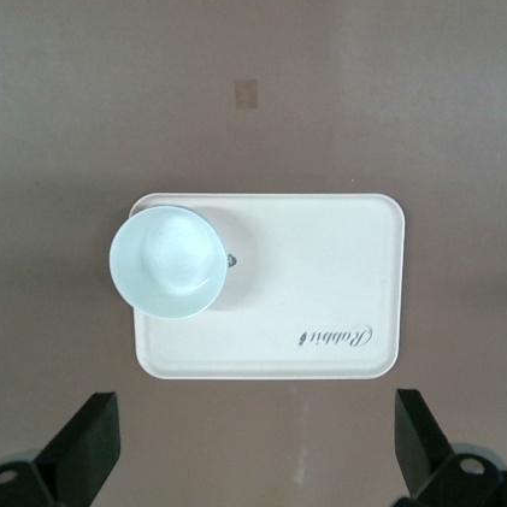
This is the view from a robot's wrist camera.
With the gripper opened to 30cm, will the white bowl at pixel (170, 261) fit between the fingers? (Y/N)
Y
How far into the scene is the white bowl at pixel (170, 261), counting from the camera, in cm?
51cm
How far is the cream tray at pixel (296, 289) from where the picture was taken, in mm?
538mm
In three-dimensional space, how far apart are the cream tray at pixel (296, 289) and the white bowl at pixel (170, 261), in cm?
15cm
